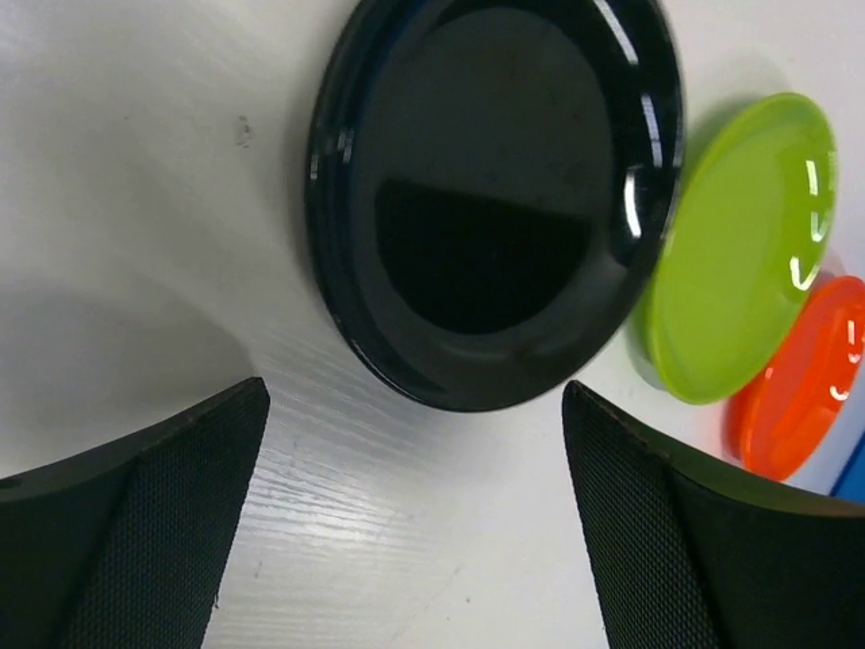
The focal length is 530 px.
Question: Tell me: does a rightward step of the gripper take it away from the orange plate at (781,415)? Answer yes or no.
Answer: no

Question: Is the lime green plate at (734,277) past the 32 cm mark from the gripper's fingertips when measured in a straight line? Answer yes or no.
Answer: no

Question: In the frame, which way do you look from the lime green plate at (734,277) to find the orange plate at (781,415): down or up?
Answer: down

